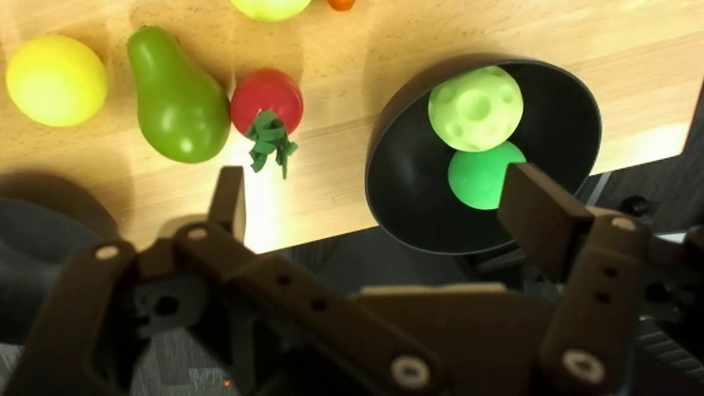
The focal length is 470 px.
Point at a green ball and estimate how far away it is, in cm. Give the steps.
Location: (477, 169)
Opposite edges: (462, 202), (496, 146)
Size in the image = √((496 − 462)² + (202 − 146)²) = 66 px
Real size ≈ 4.9 cm
Depth = focal length × real size / size in the image = 470 × 4.9 / 66 = 34.9 cm
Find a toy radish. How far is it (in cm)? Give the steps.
Location: (266, 103)
Opposite edges: (231, 115), (297, 126)
Size in the image = √((297 − 231)² + (126 − 115)²) = 67 px
Real size ≈ 4.5 cm
Depth = focal length × real size / size in the image = 470 × 4.5 / 67 = 31.6 cm
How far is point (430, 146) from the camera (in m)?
0.38
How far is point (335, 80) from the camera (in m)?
0.35
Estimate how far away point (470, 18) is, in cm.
33.3
